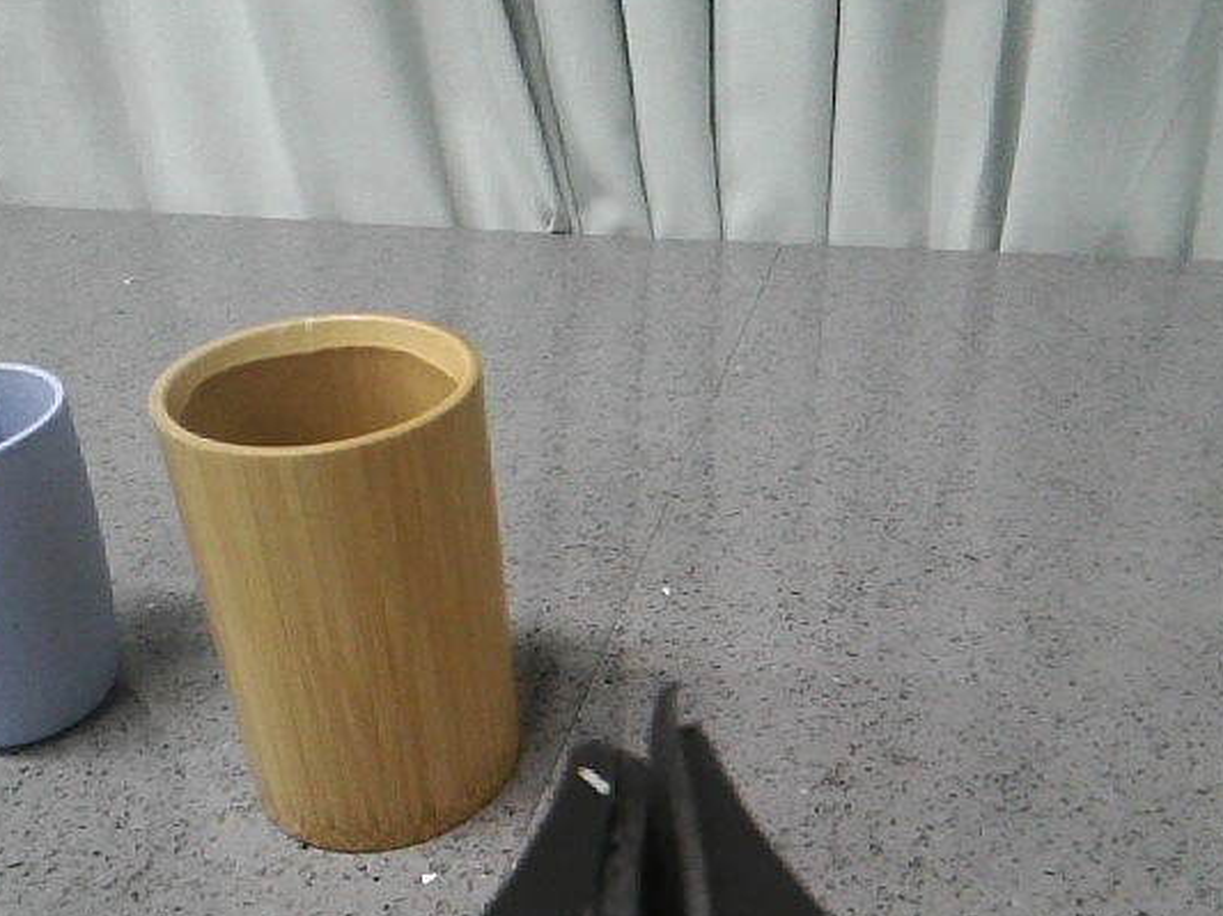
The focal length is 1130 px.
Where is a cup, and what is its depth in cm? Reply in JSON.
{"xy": [253, 425], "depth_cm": 31.7}
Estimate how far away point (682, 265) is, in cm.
72.8
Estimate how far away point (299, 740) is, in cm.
30.0
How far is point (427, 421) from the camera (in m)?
0.27
